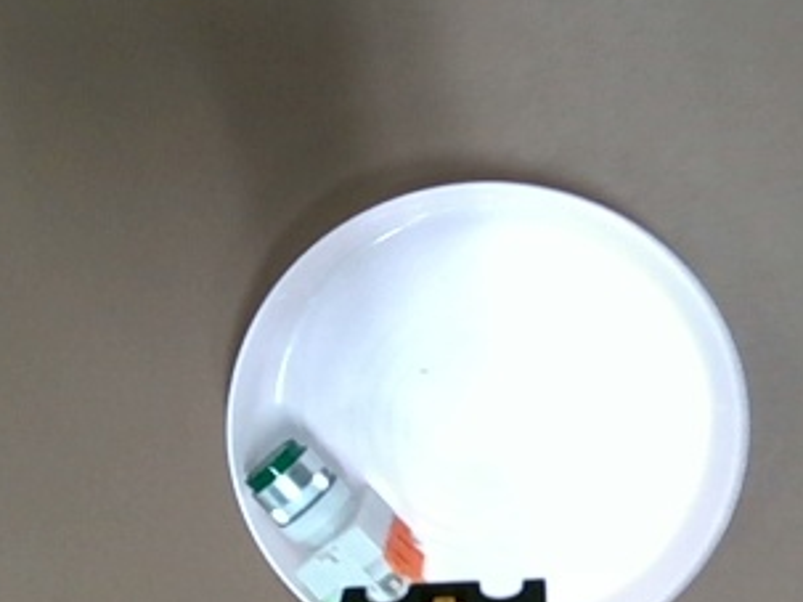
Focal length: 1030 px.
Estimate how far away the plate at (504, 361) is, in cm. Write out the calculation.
True span ≈ 18.4 cm
Opposite edges: (237, 366), (742, 460)
Span in pixels = sqrt((742 - 237)^2 + (460 - 366)^2) = 514 px
Distance from the camera = focal length * true span / span in pixels = 1030 * 18.4 / 514 = 36.9 cm
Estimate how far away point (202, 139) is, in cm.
35.0
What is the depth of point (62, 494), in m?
0.383
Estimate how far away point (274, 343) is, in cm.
36.2
